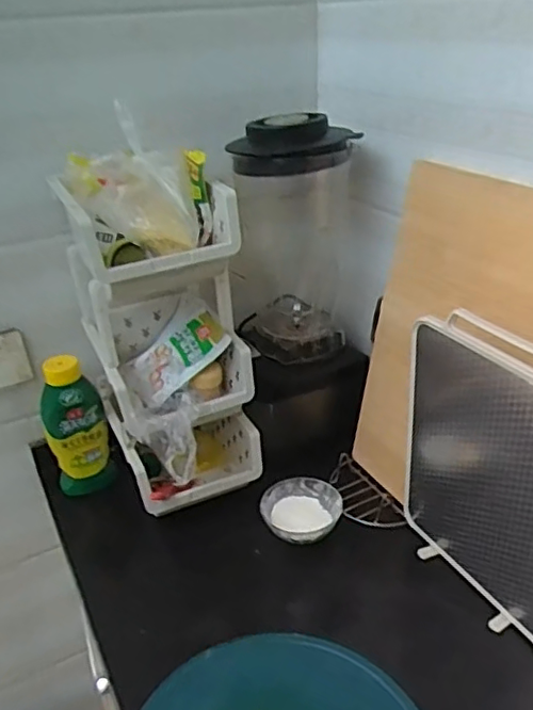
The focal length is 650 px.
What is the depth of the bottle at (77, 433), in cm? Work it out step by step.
Edges: (56, 355), (91, 493)
Real size ≈ 23.4 cm
Size in the image = √((91 - 56)² + (493 - 355)²) = 142 px
Depth = focal length × real size / size in the image = 650 × 23.4 / 142 = 107.1 cm
